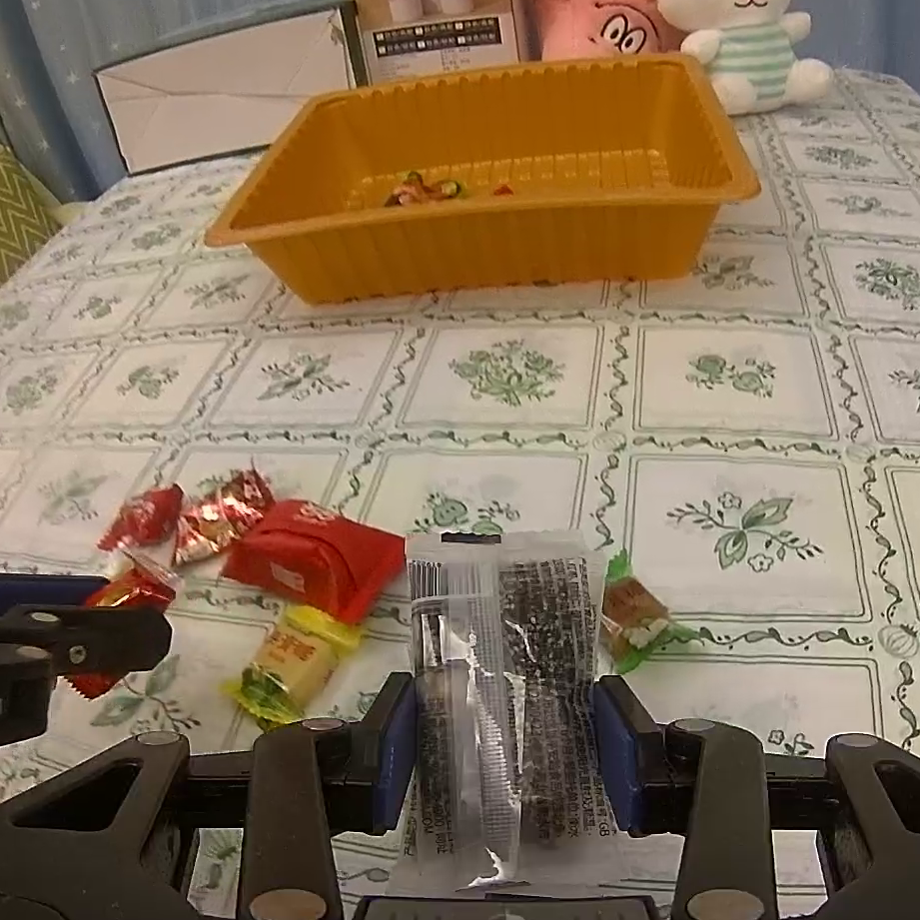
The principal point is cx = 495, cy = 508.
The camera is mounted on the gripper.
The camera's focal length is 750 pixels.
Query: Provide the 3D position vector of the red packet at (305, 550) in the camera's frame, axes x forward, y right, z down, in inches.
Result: [9.6, -2.6, 0.5]
